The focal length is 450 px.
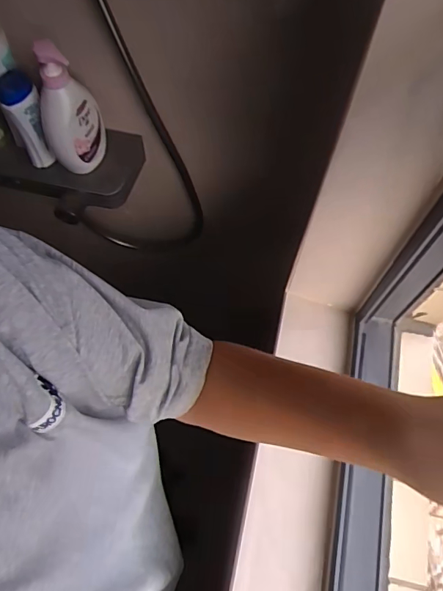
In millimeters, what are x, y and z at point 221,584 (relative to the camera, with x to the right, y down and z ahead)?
(0, 366, 585)

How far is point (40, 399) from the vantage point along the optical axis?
0.302 meters

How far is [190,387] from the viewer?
14.41 inches

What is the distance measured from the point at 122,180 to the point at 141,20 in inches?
9.08

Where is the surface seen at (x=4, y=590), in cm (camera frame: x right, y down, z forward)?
(-12.9, 17.5, 27.4)

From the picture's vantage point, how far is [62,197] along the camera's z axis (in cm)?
78.1

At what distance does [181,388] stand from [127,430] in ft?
0.471

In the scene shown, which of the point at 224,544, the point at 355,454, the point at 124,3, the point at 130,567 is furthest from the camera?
the point at 224,544

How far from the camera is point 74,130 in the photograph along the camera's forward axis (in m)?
0.661

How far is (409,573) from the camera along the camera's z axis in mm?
488

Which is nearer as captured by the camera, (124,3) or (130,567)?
(130,567)

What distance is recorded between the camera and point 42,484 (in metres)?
0.324

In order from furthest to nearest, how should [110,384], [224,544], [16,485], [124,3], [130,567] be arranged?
[224,544], [124,3], [130,567], [110,384], [16,485]

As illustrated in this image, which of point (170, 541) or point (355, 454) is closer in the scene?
point (355, 454)

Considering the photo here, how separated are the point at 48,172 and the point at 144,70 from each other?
23.6 cm

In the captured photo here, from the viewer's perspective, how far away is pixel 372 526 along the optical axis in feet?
1.666

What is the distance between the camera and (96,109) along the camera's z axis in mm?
699

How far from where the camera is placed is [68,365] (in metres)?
0.319

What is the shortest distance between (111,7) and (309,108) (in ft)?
0.903

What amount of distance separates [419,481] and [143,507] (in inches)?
15.65

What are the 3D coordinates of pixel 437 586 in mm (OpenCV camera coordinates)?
(225, 302, 479)

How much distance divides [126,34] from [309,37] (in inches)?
11.95

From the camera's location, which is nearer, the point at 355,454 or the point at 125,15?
the point at 355,454
